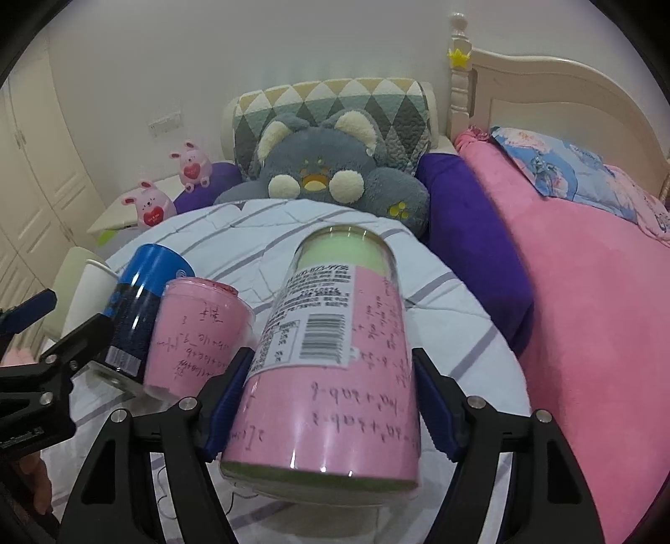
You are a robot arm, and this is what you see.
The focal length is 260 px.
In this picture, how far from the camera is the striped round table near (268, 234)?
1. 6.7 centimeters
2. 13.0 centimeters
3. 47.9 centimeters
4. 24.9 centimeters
4

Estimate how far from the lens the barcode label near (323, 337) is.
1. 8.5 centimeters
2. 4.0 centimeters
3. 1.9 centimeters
1

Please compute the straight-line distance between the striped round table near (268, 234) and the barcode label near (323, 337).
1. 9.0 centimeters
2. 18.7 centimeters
2

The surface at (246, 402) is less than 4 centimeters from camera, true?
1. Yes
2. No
2

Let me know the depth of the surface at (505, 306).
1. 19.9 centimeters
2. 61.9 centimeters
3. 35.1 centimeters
3

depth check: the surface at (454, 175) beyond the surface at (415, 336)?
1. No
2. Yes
2

